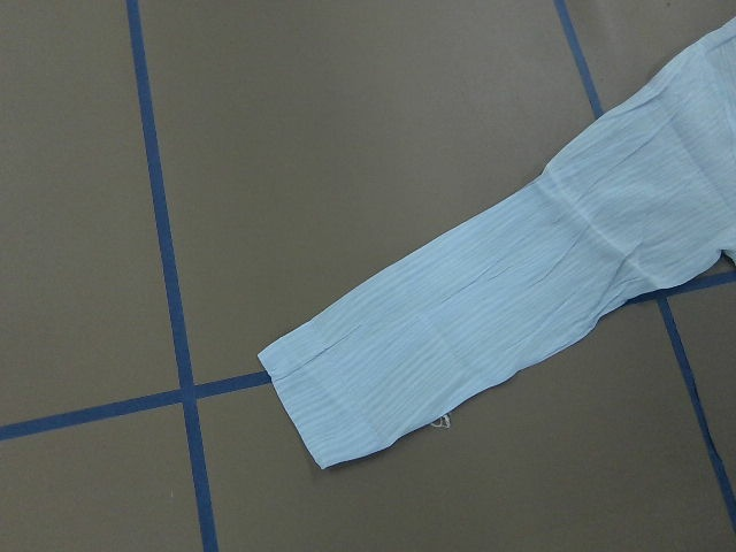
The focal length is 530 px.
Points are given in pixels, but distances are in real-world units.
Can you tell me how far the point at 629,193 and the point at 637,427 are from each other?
0.668 ft

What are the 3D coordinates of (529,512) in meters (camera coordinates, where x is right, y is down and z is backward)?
(0.123, 0.178, -0.407)

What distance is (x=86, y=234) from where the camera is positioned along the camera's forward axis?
41.6 centimetres

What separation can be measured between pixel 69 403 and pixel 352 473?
212mm

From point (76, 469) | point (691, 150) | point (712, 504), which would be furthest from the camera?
point (691, 150)

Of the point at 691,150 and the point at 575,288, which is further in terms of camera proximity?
the point at 691,150

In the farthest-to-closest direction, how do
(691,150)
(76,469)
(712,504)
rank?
(691,150), (712,504), (76,469)

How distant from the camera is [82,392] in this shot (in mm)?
389

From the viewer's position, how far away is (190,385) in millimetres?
399

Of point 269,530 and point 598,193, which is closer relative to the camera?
point 269,530

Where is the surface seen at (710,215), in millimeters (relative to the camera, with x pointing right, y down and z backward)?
(313, -58, -488)

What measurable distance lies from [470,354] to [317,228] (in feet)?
0.529

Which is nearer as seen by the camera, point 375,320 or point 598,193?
point 375,320

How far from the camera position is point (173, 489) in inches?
15.00

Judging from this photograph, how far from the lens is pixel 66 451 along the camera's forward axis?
37.8cm

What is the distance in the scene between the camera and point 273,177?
1.463 feet

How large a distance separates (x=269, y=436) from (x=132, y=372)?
0.112 m

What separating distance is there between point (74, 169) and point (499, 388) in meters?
0.382

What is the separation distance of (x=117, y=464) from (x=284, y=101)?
0.316m

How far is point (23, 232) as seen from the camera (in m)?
0.410

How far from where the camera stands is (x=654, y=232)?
0.476m

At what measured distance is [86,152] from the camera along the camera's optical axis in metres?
0.432

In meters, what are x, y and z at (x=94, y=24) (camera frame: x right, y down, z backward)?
(-0.236, -0.220, -0.460)
